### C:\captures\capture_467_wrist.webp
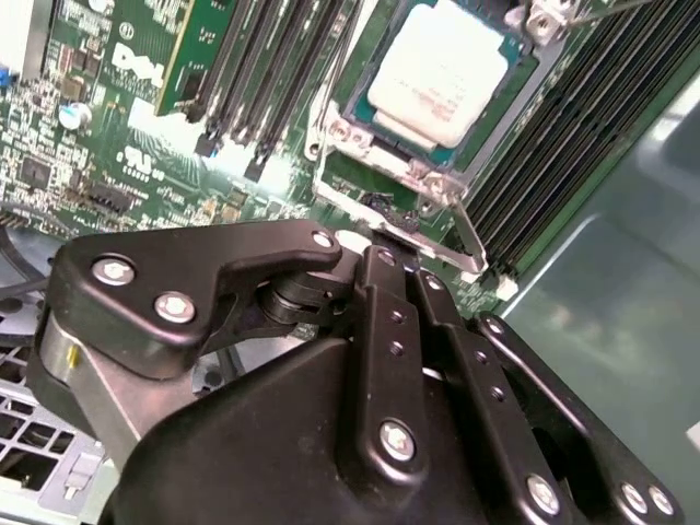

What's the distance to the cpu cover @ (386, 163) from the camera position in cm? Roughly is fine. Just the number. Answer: 18
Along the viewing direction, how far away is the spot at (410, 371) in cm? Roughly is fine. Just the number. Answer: 8
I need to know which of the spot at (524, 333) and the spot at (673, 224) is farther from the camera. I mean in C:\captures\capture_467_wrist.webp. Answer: spot at (524, 333)
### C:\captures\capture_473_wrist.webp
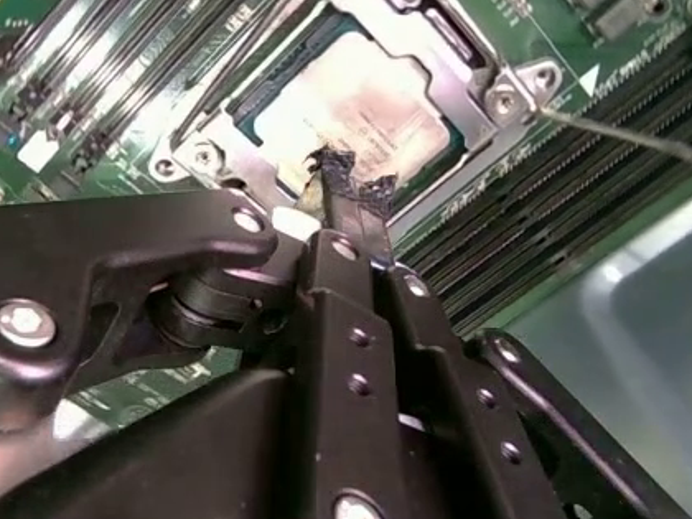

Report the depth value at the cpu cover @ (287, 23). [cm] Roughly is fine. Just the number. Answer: 17
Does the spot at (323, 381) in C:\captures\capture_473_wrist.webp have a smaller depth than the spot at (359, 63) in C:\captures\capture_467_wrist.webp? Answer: yes
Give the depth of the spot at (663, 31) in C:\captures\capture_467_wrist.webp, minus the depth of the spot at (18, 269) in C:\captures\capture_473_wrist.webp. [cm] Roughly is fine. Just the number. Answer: 9
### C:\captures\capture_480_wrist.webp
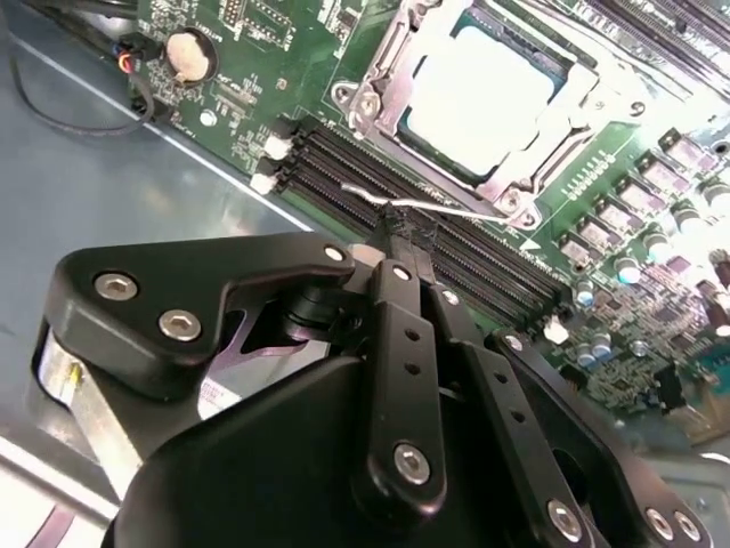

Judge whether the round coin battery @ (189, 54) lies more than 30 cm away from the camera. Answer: no
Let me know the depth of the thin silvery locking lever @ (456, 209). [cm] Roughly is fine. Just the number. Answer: 20
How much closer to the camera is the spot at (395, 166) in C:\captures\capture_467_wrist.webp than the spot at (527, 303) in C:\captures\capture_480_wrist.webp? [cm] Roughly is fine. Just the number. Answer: 3
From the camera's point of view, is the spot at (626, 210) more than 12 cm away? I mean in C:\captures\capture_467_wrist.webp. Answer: yes
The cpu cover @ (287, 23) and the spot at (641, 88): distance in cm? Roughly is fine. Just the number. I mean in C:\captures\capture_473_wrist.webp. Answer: 10
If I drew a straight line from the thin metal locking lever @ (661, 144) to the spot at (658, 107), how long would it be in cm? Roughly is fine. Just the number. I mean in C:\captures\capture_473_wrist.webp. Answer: 1
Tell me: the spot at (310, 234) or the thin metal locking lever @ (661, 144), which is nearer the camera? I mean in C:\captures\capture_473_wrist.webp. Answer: spot at (310, 234)
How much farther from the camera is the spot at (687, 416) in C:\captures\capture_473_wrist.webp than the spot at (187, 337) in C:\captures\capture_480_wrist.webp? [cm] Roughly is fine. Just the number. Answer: 10
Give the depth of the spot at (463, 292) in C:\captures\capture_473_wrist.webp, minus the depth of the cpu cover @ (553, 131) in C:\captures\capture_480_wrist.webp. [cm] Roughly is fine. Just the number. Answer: 5
